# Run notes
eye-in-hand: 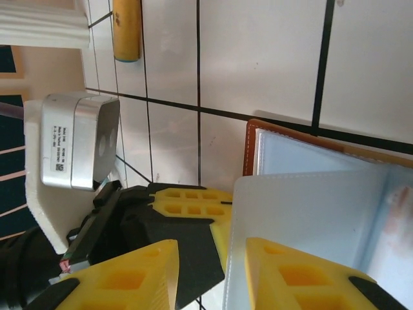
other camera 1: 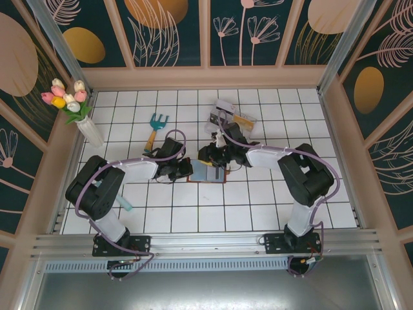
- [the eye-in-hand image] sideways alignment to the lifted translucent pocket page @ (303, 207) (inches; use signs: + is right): 1.3
